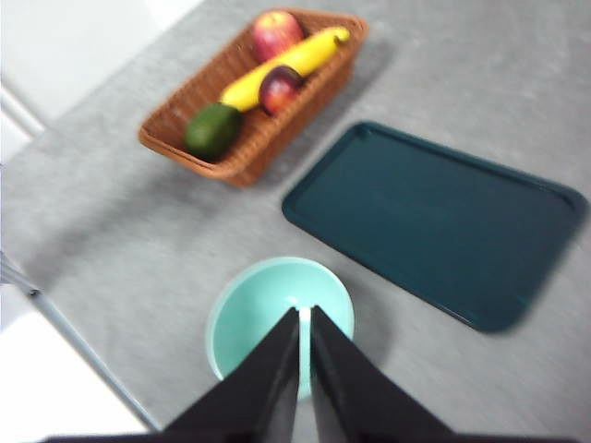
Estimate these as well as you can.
Operator: If one sentence says the dark tray seen at (466,231) is not left of centre and another says the dark tray seen at (466,231) is not right of centre, which sentence is correct, the first or the second?
Robot: The first
Operator: To centre the dark tray seen at (466,231) in a zoomed-in view, which direction should the view window pan, left or right?
Robot: Right
